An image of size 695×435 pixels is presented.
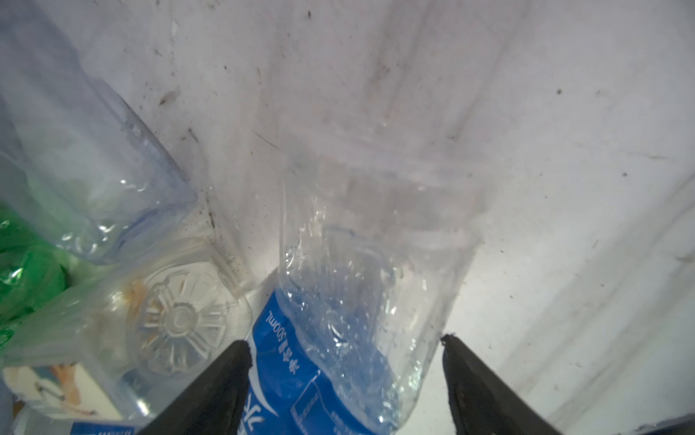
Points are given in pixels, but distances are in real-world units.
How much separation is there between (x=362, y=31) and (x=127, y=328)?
138 mm

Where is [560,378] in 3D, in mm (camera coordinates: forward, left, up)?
(129, -115, -83)

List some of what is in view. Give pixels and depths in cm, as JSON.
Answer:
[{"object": "crushed blue-labelled bottle", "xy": [300, 358], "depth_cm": 11.0}]

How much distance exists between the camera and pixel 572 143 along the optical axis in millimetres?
95

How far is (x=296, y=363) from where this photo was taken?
0.110m

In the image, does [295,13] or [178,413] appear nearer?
[178,413]

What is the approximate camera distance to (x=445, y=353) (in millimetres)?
91

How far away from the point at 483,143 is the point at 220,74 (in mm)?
119

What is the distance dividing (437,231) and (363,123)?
5.8cm

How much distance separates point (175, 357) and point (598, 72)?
188 mm

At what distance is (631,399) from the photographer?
125 mm

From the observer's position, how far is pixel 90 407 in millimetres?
92

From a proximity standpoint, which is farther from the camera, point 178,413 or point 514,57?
point 514,57

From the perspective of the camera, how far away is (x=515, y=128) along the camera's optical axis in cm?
9.7

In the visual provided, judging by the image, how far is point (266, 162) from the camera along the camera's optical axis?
121 millimetres

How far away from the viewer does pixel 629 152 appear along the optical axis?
9.3 cm

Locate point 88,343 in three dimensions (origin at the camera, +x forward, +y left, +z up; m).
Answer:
(0.085, 0.089, -0.043)

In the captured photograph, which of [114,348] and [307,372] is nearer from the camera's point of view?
[114,348]
